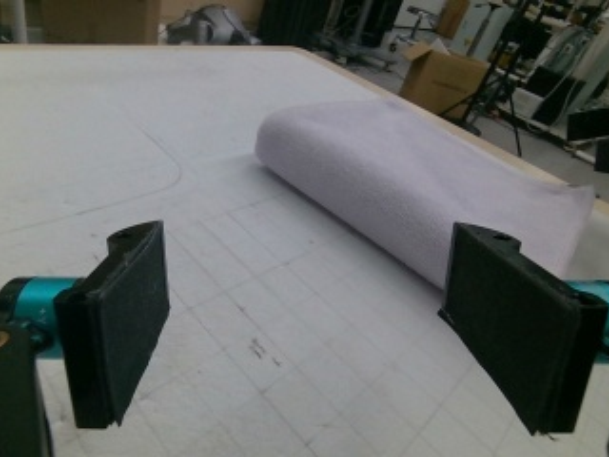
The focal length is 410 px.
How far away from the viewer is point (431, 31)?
14.296 ft

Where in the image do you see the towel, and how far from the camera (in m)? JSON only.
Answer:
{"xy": [413, 179], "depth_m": 0.246}

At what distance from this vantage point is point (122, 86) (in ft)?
1.086

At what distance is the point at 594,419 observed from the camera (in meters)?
0.197

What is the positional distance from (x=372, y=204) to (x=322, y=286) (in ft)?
0.191

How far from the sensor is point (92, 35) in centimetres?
199.7

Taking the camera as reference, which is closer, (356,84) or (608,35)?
(356,84)

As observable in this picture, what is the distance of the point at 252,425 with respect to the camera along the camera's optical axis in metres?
0.143

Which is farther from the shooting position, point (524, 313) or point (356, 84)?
point (356, 84)

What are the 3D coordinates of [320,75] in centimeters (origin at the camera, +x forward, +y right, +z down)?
(52.1, 1.9, -19.2)

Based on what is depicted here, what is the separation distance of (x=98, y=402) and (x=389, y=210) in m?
0.191

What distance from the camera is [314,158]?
25.3 centimetres

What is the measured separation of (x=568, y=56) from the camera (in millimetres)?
2937

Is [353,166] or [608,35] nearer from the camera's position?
[353,166]

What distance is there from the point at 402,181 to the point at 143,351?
189mm

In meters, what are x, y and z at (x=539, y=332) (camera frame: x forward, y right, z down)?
(0.071, 0.038, 0.017)

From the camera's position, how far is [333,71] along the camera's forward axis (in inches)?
21.63

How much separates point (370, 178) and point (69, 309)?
197 mm
